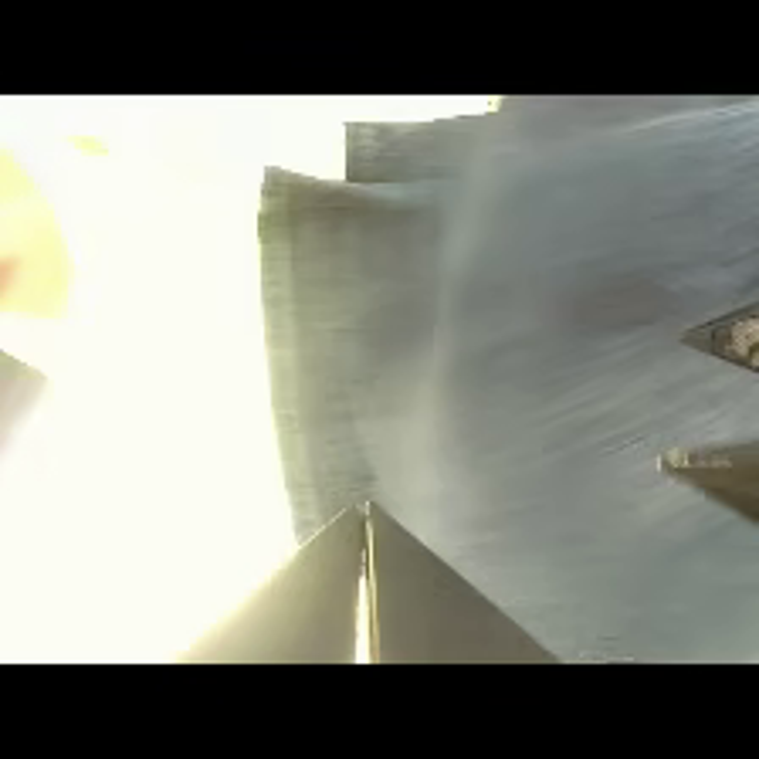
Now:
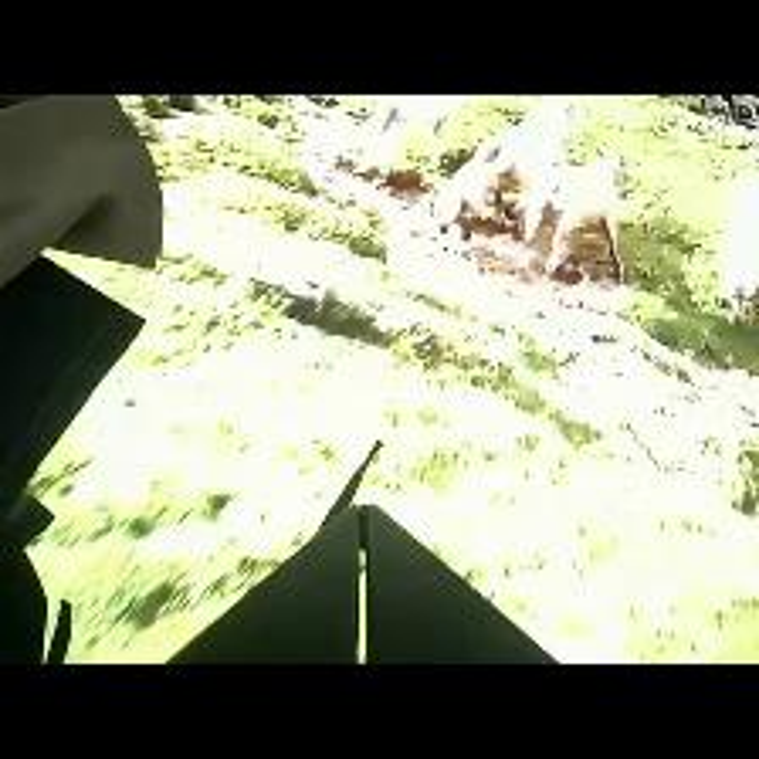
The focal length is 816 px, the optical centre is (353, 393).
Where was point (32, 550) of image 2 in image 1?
out of view
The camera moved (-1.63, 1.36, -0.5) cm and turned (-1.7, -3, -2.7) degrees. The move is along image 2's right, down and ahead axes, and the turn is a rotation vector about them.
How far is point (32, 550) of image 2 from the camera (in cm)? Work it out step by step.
Match in image 1: out of view, so can't triangulate
Depth ~ 43.4 cm
